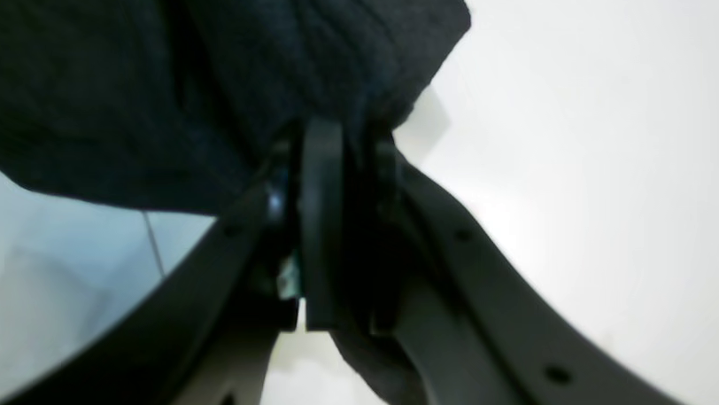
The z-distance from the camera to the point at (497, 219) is 0.249 metres.
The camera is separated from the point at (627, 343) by 0.258 metres.
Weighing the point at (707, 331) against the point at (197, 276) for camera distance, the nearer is the point at (197, 276).
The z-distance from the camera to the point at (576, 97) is 0.238 metres.
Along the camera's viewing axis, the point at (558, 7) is 0.230 metres out.
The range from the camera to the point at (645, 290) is 0.255 metres.
